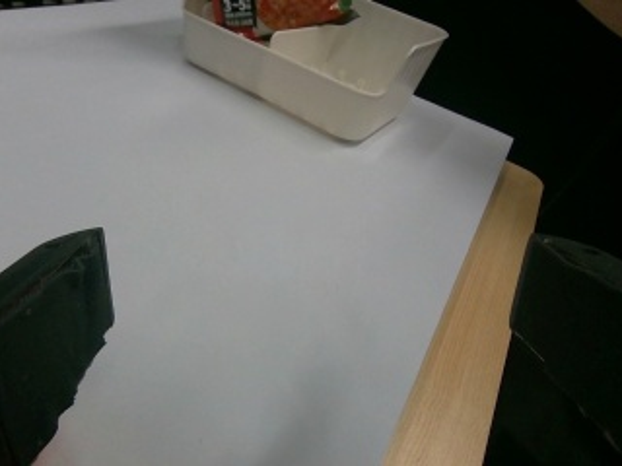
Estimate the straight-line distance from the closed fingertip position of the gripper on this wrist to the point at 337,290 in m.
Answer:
0.13

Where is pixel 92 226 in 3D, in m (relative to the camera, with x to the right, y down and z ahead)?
(-0.122, -0.004, 0.225)

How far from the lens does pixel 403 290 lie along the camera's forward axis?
10.28 inches

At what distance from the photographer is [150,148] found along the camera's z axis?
0.971ft

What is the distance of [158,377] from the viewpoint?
6.82 inches

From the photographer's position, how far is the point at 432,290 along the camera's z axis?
0.883ft

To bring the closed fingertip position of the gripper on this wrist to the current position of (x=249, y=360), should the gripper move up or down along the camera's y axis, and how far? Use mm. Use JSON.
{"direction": "down", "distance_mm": 51}

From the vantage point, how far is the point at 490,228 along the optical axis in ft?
1.24

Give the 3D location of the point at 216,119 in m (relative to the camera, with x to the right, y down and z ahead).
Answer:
(-0.081, -0.097, 0.356)

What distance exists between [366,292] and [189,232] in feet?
0.36

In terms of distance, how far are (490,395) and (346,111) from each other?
23.8 centimetres

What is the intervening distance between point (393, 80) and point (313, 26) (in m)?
0.13

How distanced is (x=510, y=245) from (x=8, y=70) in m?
0.44

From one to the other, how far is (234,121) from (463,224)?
8.14 inches

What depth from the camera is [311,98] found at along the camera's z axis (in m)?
0.37

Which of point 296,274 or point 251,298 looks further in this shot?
point 296,274

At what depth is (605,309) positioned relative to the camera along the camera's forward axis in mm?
73

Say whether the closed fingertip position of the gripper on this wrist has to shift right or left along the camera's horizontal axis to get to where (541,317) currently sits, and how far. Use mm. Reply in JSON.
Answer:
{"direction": "right", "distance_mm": 45}

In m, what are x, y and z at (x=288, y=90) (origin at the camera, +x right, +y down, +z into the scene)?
(-0.021, -0.128, 0.377)

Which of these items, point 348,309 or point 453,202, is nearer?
point 348,309

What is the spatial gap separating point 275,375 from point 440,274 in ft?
0.46

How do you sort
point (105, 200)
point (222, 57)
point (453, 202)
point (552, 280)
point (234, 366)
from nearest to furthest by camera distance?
point (552, 280), point (234, 366), point (105, 200), point (453, 202), point (222, 57)

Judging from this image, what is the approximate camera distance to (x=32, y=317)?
0.199ft

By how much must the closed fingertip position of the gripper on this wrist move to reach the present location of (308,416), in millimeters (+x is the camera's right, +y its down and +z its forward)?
(-1, 71, 68)

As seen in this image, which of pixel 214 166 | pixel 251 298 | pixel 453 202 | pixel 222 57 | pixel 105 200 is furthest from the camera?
pixel 222 57

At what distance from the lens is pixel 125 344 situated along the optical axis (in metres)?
0.18

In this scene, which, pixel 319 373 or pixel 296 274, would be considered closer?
pixel 319 373
